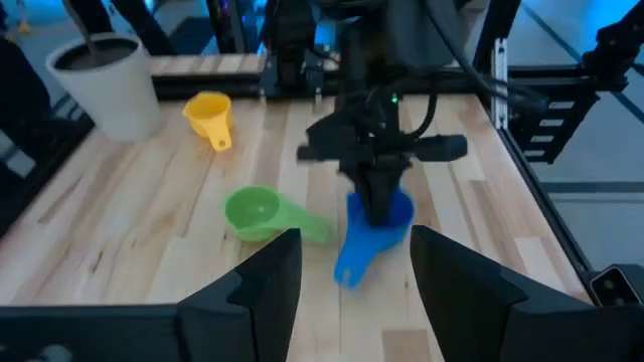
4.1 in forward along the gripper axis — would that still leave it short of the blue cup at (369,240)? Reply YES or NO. YES
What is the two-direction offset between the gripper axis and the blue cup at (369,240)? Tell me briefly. Move 3.8 cm to the right and 12.5 cm down.
